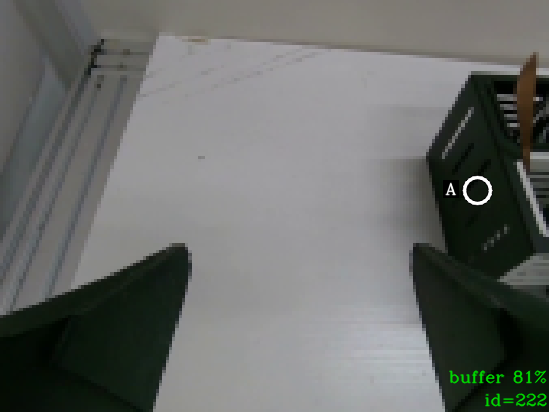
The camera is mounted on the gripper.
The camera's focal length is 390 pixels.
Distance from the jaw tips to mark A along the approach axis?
6.0 inches
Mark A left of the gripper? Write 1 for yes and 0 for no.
0
